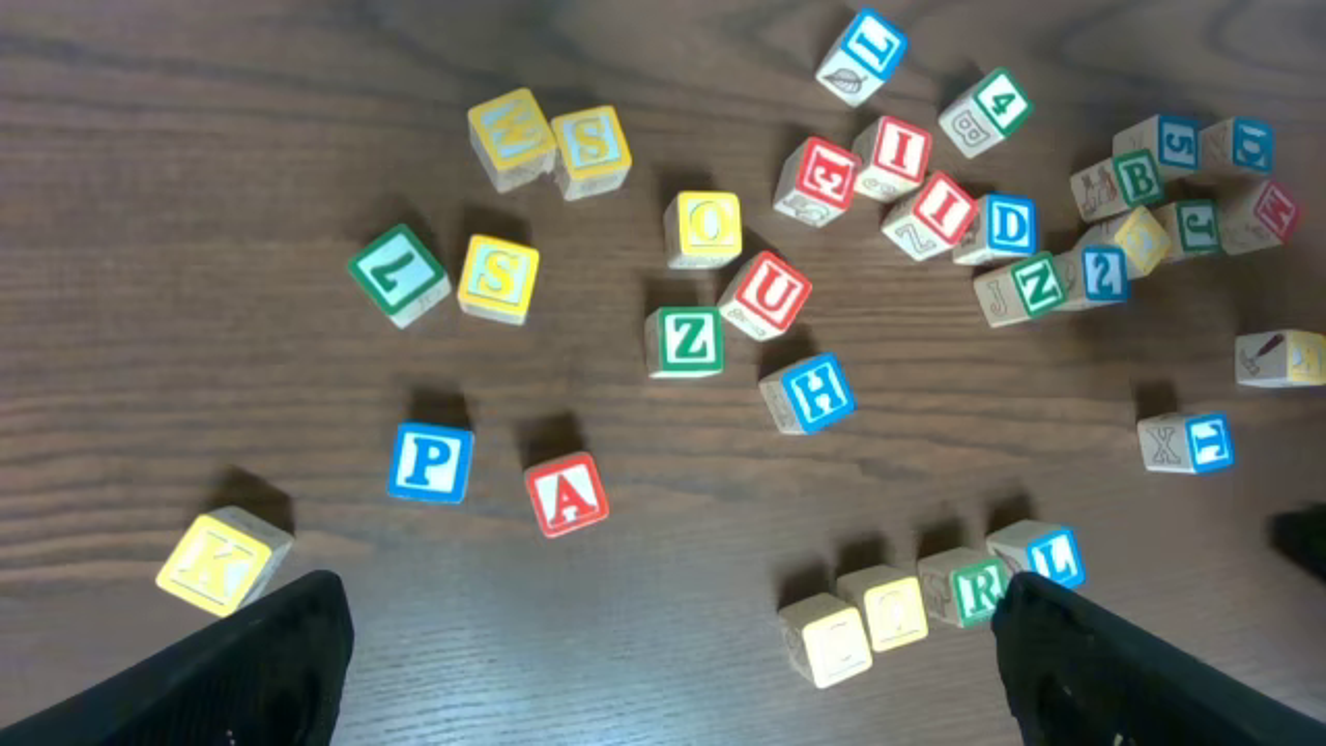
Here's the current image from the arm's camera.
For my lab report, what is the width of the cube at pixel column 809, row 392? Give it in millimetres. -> 40 mm
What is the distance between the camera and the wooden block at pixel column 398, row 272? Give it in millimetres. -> 281 mm
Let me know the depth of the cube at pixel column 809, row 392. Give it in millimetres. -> 320 mm
